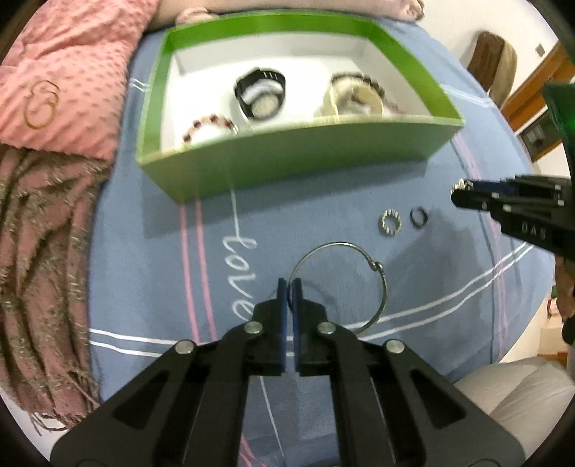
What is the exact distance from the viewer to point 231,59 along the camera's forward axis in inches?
8.74

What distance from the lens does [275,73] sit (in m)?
0.20

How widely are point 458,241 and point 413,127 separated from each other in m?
0.14

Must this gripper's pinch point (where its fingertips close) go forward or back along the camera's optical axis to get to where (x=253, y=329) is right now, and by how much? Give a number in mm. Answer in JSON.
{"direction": "back", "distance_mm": 52}

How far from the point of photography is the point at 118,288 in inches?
5.98

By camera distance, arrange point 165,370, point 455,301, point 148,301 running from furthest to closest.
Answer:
point 455,301 → point 148,301 → point 165,370

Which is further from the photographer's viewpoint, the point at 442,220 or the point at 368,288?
the point at 442,220

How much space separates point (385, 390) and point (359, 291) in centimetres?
11.9

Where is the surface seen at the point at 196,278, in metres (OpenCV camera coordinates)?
(-0.073, 0.039, 0.163)

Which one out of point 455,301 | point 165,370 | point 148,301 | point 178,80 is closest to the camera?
point 165,370

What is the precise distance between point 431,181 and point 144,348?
1.090ft

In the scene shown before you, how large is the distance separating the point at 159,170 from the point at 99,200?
0.13 metres

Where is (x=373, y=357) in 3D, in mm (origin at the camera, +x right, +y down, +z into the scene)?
(32, 47, 68)

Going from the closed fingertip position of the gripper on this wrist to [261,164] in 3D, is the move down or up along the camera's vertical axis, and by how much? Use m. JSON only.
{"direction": "up", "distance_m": 0.081}

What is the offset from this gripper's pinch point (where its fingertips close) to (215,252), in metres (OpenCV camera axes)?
(-0.057, -0.016, 0.039)

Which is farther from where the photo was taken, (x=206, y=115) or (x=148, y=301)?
(x=206, y=115)

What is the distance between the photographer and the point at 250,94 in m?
0.21

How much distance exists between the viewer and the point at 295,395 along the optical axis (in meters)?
0.14

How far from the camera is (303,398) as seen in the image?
14.4 centimetres

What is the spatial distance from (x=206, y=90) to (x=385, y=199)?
232 mm

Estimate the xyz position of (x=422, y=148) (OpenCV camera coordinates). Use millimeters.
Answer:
(136, -82, 182)

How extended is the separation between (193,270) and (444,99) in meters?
0.29

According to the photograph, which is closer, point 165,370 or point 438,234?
point 165,370

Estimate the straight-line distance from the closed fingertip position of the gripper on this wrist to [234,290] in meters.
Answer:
0.05

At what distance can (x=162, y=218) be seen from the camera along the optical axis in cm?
17.2

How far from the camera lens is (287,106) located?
211 mm

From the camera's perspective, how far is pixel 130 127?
0.623 feet
